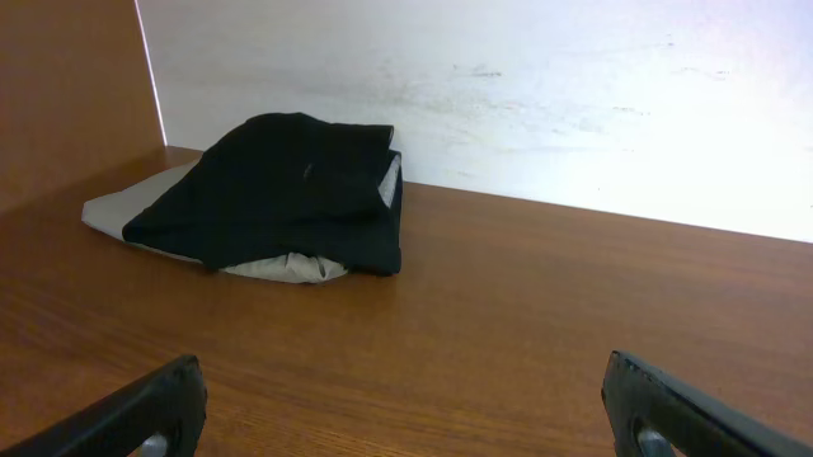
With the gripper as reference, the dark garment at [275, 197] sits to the left.
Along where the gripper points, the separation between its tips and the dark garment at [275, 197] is 350 mm.
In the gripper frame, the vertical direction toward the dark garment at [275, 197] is down.
